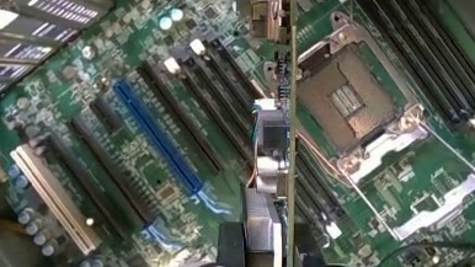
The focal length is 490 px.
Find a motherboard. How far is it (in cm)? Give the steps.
Position in the image: (134, 123)
Edge pixels: (61, 266), (445, 2)
Size in the image = √((445 - 61)² + (266 - 2)²) = 466 px
True size ≈ 31.3 cm
Depth = focal length × true size / size in the image = 490 × 31.3 / 466 = 32.9 cm
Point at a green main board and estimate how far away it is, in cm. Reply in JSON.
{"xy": [38, 106], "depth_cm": 33.6}
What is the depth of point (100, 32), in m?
0.331
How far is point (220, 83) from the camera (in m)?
0.322
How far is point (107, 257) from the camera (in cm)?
33.7
